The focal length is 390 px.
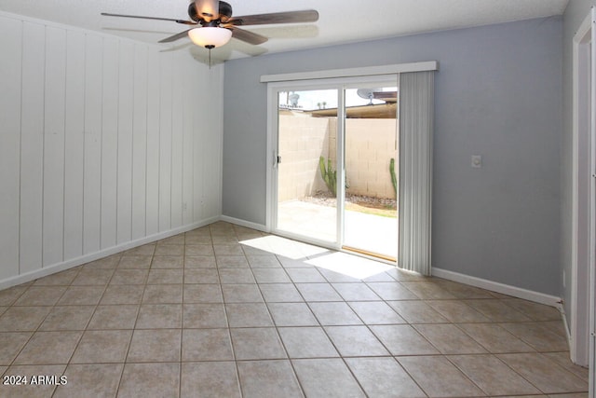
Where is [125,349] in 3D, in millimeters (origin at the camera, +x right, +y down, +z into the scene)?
(-1064, 924, 2373)

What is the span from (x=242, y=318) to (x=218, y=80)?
12.4 feet

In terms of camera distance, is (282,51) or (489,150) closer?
(489,150)

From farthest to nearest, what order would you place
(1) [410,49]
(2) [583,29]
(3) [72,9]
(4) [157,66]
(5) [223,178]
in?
(5) [223,178]
(4) [157,66]
(1) [410,49]
(3) [72,9]
(2) [583,29]

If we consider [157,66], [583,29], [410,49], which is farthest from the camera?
[157,66]

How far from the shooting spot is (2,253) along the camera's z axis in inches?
128

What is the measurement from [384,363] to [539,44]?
278cm

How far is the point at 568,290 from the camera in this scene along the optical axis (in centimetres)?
269

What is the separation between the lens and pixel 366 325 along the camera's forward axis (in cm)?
277

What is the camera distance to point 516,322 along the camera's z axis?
112 inches

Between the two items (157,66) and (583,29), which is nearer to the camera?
(583,29)

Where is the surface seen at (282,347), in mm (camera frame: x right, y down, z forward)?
(-98, 942, 2451)

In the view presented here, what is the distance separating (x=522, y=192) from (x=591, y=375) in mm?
1766

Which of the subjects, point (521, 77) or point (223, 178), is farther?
point (223, 178)

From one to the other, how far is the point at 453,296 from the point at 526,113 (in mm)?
1651

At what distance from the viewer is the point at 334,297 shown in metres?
3.25

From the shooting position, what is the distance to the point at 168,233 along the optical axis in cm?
496

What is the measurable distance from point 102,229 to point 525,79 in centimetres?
428

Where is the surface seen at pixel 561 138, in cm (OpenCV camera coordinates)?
(208, -48, 304)

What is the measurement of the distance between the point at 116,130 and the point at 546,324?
170 inches

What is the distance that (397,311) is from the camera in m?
3.00

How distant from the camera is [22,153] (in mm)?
3322

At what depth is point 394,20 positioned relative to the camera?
3.41 m
